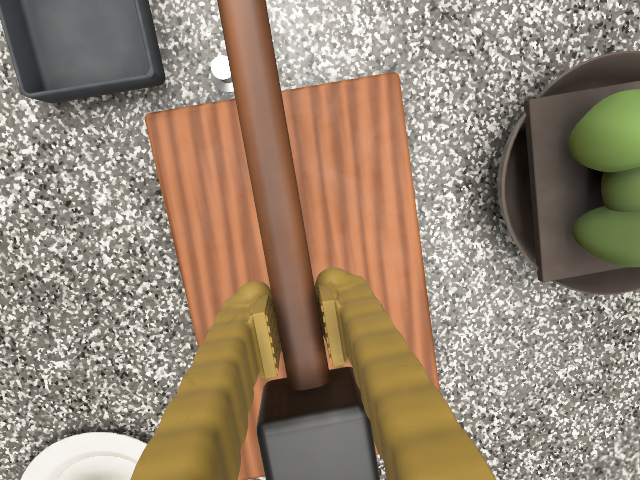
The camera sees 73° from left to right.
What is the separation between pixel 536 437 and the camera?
2.124ft

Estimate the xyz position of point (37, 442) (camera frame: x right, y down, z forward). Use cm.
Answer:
(-39.7, 28.5, 60.4)

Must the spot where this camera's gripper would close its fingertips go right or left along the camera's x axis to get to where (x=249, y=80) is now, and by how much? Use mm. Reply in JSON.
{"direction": "left", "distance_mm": 20}

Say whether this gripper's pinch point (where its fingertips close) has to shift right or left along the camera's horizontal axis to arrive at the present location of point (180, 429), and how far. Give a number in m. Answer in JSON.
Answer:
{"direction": "left", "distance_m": 0.026}

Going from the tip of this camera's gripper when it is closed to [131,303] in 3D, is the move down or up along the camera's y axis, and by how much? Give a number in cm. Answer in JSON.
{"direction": "down", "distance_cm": 4.6}

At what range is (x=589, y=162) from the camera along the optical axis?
427 millimetres

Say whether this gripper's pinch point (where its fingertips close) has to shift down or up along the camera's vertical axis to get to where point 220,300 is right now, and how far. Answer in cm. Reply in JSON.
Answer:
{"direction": "down", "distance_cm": 4.0}

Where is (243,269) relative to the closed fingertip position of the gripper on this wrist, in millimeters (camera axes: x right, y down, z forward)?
(-88, -1, 329)

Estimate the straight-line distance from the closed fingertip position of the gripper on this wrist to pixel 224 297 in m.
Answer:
0.355

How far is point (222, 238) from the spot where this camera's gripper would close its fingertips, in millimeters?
343

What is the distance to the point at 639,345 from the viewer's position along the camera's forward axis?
2.069ft

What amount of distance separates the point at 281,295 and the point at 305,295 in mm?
12

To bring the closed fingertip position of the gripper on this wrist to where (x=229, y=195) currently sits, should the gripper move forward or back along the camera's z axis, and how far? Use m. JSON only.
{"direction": "forward", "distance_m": 0.312}

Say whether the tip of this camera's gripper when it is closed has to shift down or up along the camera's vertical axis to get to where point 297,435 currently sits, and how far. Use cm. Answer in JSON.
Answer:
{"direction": "down", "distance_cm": 4.7}

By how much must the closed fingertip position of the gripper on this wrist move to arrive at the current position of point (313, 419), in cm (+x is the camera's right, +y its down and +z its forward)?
(0.9, 4.0, -4.0)

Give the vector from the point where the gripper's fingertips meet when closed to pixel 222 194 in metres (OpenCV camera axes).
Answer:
(-0.111, -0.097, 0.311)

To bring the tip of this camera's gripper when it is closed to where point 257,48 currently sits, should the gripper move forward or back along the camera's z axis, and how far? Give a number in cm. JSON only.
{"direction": "back", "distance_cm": 3.7}

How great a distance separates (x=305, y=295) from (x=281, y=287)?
0.041ft

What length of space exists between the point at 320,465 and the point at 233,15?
8.06 inches

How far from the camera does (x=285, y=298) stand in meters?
0.208
